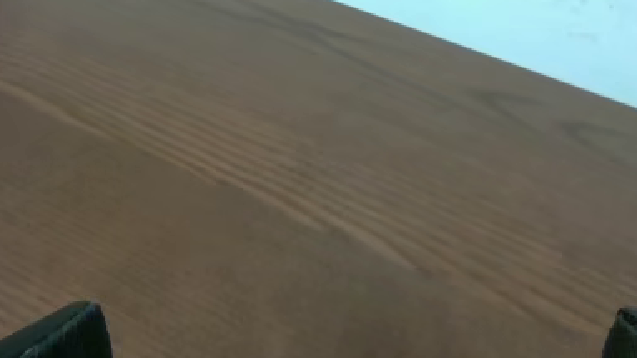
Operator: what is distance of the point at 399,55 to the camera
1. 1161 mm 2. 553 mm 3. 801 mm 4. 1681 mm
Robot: 2
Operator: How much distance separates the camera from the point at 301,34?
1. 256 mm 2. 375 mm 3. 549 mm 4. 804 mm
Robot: 3
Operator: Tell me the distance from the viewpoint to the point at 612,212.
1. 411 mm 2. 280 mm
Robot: 1
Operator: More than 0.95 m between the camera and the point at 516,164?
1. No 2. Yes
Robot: 1
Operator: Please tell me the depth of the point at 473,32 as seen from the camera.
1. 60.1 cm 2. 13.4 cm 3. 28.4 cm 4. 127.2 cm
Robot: 1
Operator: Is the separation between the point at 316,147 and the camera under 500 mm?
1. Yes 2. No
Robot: 1
